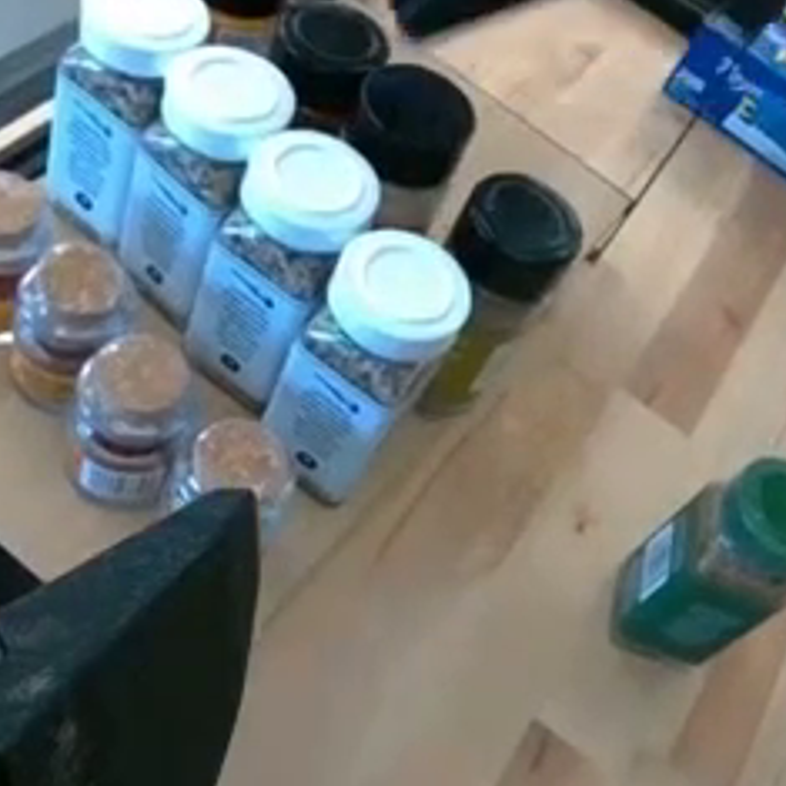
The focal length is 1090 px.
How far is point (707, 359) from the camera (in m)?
0.599
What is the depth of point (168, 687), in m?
0.081
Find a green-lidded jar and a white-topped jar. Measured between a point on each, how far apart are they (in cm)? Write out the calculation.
Green-lidded jar: at (724, 566), depth ≈ 41.1 cm
White-topped jar: at (142, 15), depth ≈ 38.0 cm
Offset across the image ≈ 29.2 cm
Depth offset = 41.1 − 38.0 = 3.1 cm
Distance = √(offset across the image² + depth offset²) = √(29.2² + 3.1²) = 29.4 cm
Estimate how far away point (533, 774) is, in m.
0.429
